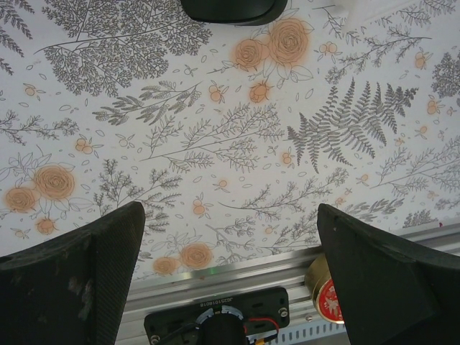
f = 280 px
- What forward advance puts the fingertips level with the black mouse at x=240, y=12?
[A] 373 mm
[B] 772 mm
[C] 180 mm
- C
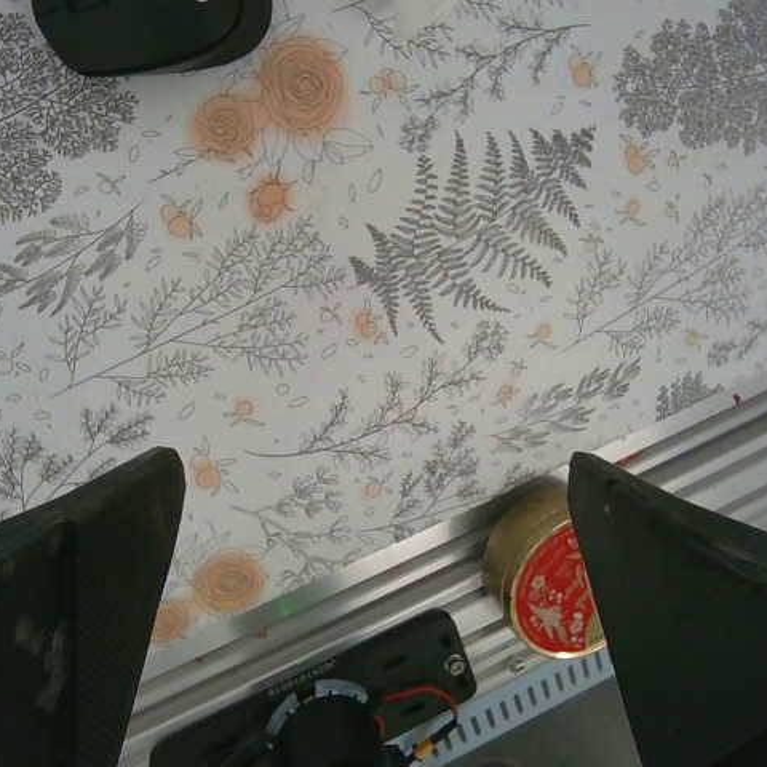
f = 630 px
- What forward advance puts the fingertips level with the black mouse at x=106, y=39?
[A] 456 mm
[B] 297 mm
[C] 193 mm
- C
